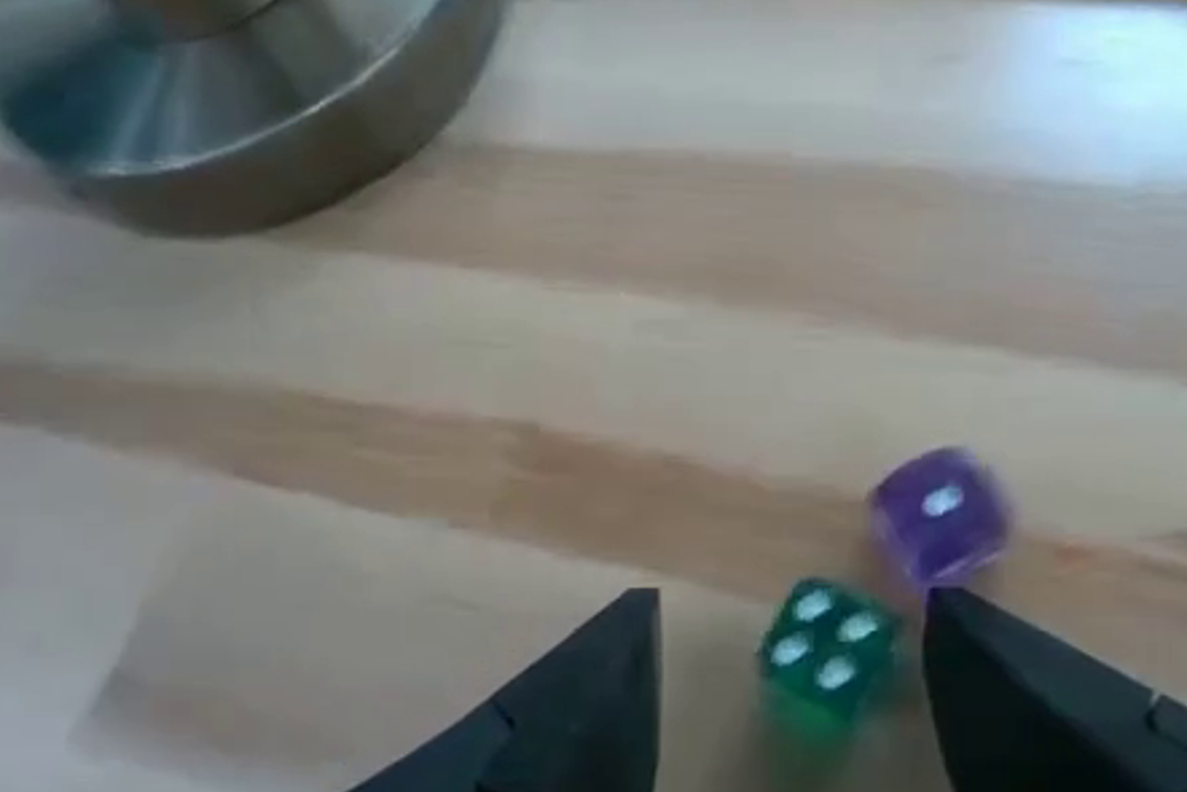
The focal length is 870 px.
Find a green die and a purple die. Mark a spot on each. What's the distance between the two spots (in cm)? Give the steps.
Green die: at (828, 648), depth ≈ 10.5 cm
Purple die: at (941, 514), depth ≈ 11.0 cm
Offset across the image ≈ 2.2 cm
Depth offset = 11.0 − 10.5 = 0.5 cm
Straight-line distance = √(offset across the image² + depth offset²) = √(2.2² + 0.5²) = 2.3 cm
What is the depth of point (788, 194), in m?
0.142
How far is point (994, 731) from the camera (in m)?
0.084
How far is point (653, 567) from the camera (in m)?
0.120
